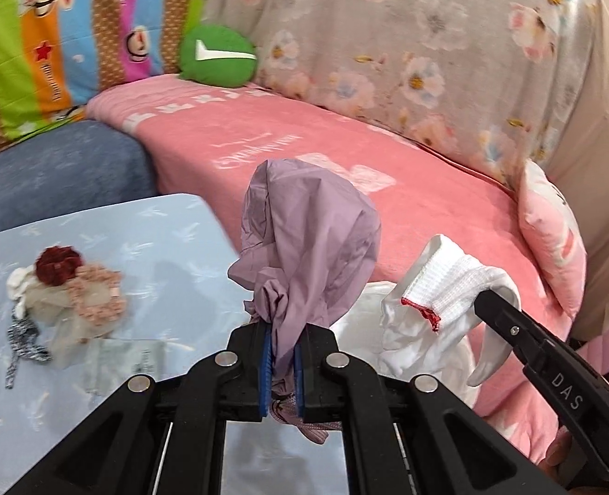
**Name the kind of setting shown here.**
A home room with a cushioned sofa

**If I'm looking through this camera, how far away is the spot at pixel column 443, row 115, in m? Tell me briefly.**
Roughly 0.816 meters.

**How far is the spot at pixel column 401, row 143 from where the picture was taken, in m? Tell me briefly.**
Its depth is about 0.892 meters.

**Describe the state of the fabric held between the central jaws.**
It is bunched up and crumpled, pinched in the middle by the jaws.

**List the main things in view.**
Black grippers, a purple cloth, a white cloth with a red edge, hair scrunchies, a white container, a light blue table covering, a pink-covered sofa, cushions and a floral curtain are in view.

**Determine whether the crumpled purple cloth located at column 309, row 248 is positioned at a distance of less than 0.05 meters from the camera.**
no

